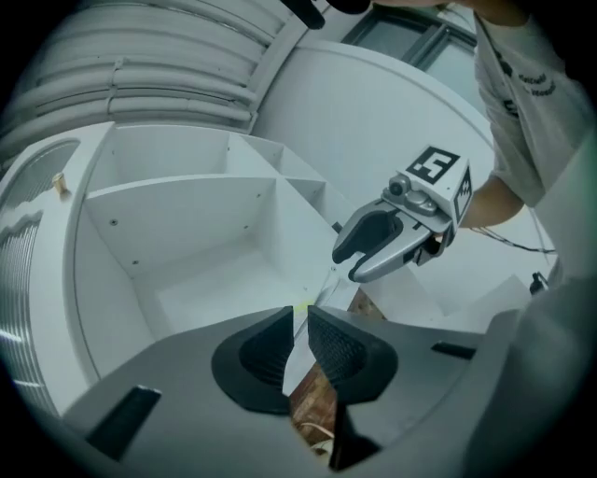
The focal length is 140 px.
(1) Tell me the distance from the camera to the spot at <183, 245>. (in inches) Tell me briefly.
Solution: 11.2 in from the camera.
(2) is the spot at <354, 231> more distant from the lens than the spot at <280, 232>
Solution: no
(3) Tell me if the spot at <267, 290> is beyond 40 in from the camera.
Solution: no
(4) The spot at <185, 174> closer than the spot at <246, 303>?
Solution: no
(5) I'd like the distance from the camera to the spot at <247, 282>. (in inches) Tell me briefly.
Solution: Estimated at 15.1 in.
